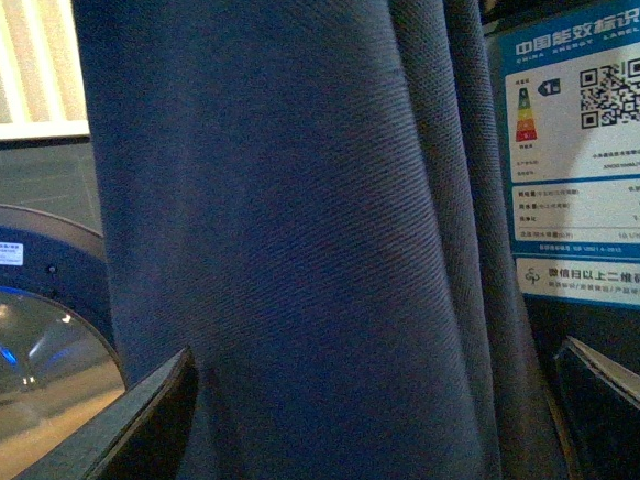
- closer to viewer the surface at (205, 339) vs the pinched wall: no pinched wall visible
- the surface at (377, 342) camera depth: 8.0cm
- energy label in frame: yes
